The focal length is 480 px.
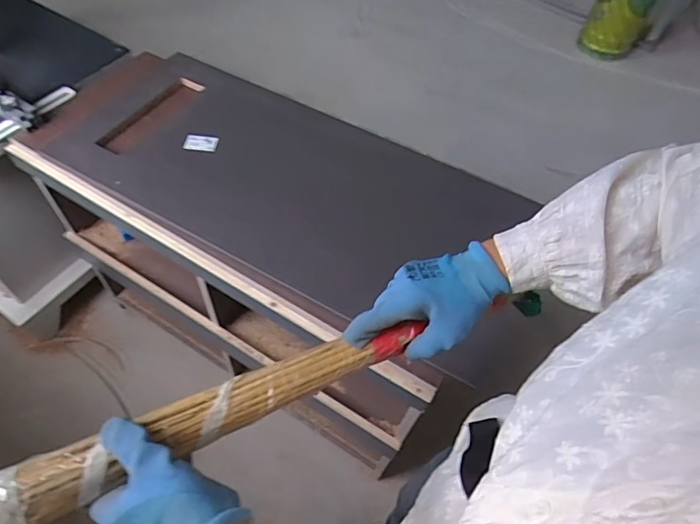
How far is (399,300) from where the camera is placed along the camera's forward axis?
46.2 cm

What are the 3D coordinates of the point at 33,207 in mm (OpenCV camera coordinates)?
(-922, -160, 1366)

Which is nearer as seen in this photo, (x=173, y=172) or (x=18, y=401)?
(x=173, y=172)

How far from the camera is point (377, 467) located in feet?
4.455

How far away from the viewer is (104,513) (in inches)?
14.27

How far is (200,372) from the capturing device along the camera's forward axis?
147.3 centimetres

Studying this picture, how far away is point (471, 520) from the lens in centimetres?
29.6

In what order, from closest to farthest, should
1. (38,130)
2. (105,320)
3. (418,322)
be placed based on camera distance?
(418,322), (38,130), (105,320)

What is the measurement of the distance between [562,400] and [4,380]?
5.657ft

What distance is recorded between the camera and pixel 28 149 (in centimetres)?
100.2

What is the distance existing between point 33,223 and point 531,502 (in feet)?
5.080

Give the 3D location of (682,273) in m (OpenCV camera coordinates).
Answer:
(0.185, 0.007, 0.275)

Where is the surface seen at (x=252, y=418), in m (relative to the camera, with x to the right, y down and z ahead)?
(-0.089, 0.142, 0.431)

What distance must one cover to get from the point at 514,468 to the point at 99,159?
1.002 m

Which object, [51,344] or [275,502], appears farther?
[51,344]

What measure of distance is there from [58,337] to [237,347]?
80.5cm

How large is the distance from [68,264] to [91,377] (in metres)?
0.370

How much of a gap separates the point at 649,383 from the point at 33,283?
5.502 ft

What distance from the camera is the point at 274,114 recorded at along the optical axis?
107.5 centimetres

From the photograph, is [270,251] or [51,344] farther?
[51,344]

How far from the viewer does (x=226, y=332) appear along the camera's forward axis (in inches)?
44.82

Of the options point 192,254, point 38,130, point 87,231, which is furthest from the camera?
point 87,231

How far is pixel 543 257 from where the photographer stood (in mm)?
460
